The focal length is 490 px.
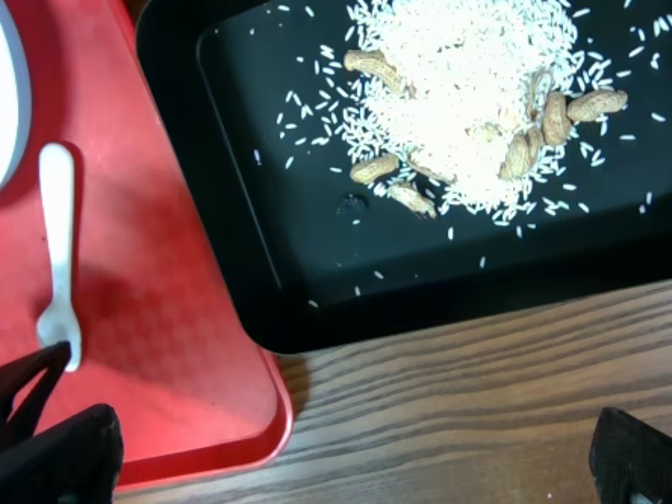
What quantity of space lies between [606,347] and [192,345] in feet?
0.809

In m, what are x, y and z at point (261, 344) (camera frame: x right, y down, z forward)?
(-0.039, 0.049, 0.263)

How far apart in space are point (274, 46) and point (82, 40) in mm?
114

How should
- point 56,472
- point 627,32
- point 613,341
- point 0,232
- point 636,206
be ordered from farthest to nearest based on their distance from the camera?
point 0,232
point 613,341
point 636,206
point 627,32
point 56,472

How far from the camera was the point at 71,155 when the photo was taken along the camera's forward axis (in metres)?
0.300

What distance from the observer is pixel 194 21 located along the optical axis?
249 mm

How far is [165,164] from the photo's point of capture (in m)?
0.289

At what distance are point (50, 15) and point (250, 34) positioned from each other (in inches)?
4.69

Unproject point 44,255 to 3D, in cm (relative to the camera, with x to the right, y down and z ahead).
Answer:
(-19.0, 0.2, 32.7)

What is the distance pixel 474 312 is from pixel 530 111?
0.101m

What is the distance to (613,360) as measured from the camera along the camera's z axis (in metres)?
0.262

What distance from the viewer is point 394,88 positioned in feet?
0.797

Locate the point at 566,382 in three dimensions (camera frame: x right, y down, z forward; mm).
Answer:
(131, 73, 271)

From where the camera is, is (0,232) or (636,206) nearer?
(636,206)

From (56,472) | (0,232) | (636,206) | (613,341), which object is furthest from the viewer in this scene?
(0,232)

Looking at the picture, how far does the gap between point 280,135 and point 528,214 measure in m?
0.137

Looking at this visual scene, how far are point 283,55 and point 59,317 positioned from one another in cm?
22.7

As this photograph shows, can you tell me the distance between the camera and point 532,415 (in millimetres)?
282

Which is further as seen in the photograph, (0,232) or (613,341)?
(0,232)

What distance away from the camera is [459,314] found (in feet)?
0.797

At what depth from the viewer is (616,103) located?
0.223m

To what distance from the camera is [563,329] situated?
26.3 centimetres
